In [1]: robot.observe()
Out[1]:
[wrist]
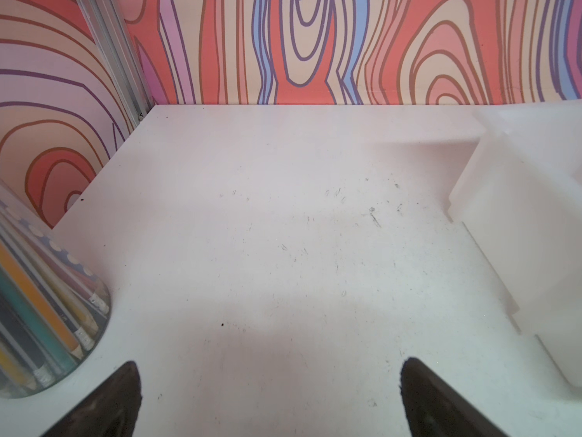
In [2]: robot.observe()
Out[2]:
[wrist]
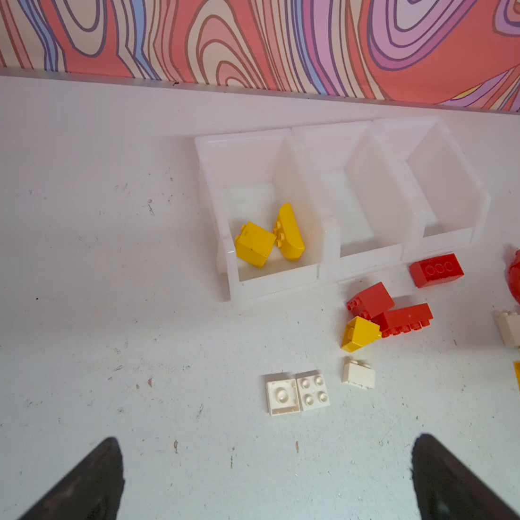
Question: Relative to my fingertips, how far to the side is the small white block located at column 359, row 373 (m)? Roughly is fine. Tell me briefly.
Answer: I'd say 0.11 meters to the right.

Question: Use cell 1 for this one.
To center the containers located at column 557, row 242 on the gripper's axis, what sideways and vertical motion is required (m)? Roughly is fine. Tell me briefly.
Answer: Shift 0.16 meters to the right and 0.02 meters up.

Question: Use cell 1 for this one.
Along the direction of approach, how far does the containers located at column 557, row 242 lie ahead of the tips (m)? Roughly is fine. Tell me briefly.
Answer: About 0.06 meters.

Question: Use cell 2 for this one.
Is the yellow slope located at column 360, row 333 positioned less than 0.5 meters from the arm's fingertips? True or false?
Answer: true

